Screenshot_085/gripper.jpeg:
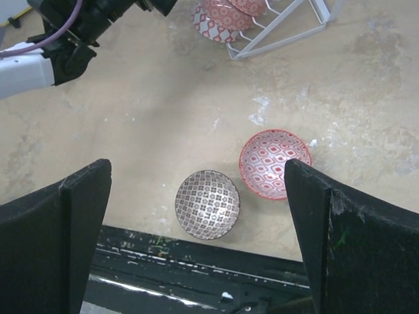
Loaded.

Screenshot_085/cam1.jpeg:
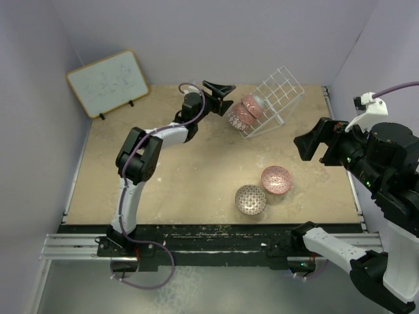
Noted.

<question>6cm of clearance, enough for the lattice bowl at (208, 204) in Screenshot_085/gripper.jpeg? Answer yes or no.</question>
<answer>No.</answer>
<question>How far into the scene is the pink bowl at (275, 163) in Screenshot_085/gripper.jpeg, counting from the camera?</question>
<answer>Approximately 52.9cm.</answer>
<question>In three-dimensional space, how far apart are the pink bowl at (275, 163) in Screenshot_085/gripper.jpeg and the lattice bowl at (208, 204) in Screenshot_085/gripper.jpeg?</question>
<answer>Approximately 13.7cm.</answer>
